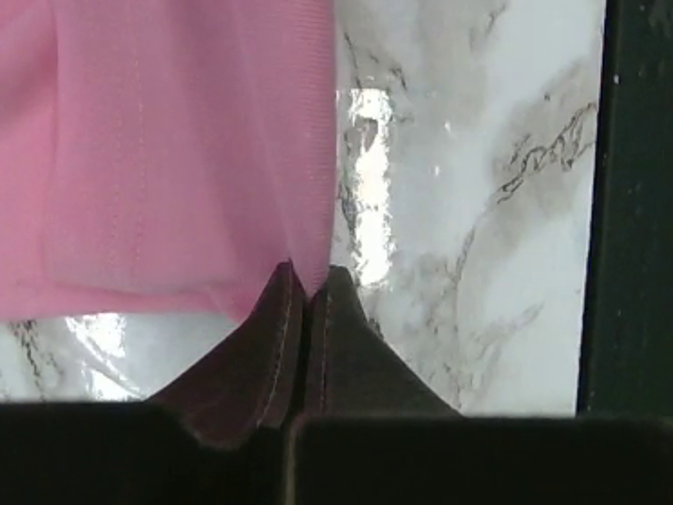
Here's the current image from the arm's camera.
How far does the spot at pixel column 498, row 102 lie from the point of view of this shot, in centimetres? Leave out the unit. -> 20.8
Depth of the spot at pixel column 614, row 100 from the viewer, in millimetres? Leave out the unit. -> 216
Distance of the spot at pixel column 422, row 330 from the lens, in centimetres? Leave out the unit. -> 22.4
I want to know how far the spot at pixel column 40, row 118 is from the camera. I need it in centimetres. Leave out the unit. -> 17.7
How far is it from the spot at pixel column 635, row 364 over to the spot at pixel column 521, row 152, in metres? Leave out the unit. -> 0.087
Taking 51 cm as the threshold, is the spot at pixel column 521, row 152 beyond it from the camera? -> No.
